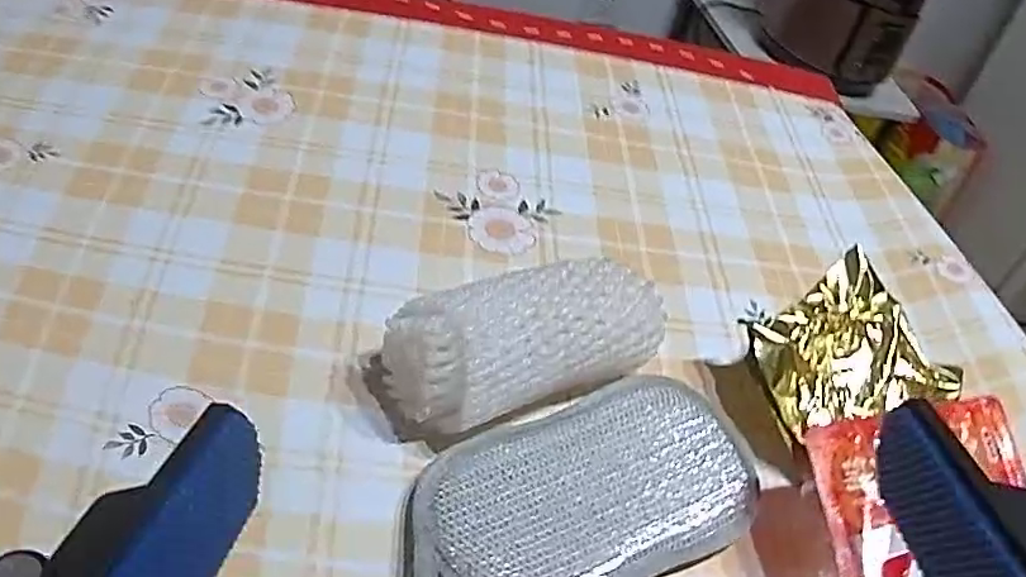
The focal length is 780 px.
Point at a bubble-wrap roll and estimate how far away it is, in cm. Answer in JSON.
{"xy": [476, 353], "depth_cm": 31.2}
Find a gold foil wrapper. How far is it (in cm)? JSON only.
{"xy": [841, 353], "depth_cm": 41.1}
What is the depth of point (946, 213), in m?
1.853
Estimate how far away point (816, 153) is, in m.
0.607
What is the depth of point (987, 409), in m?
0.346
